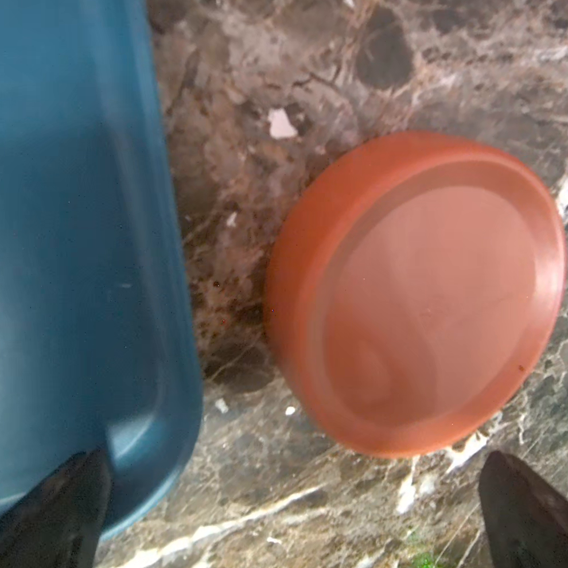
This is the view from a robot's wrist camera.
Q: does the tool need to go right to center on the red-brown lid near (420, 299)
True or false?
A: true
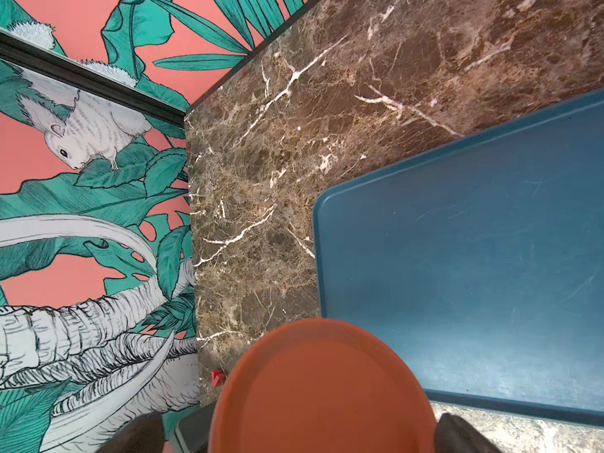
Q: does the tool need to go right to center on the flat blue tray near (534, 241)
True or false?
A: true
